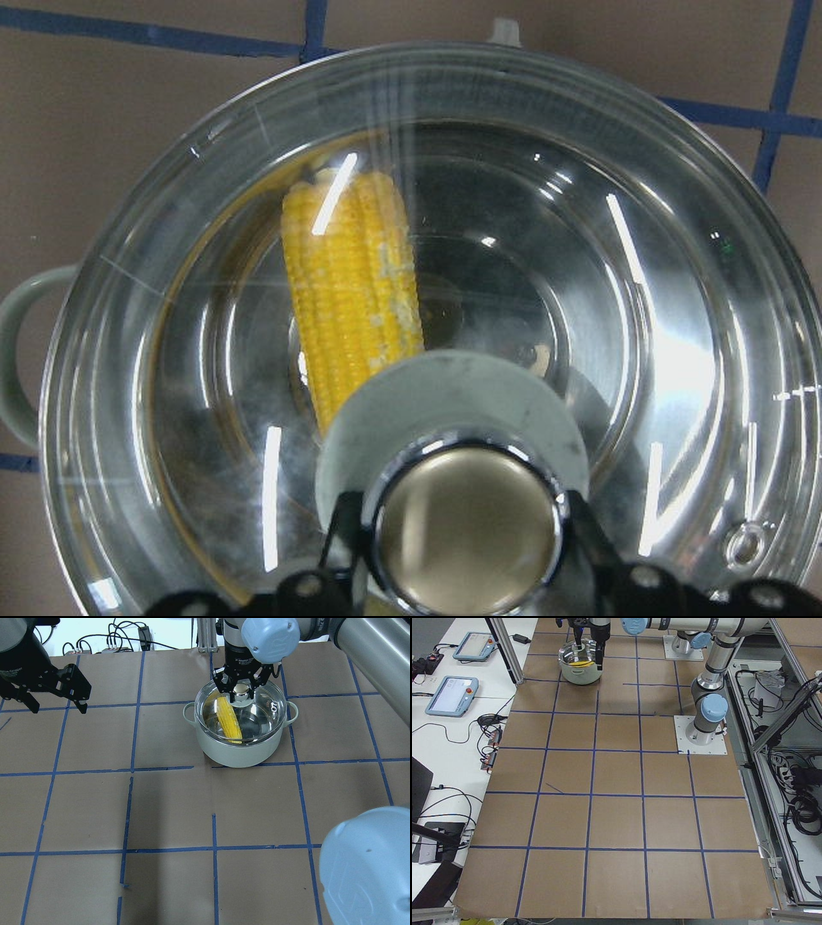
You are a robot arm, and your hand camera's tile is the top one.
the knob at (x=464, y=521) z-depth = 0.14 meters
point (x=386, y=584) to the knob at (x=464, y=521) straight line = 0.02 meters
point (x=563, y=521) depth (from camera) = 0.14 meters
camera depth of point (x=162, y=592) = 0.20 meters
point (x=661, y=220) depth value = 0.21 meters
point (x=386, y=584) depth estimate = 0.14 meters
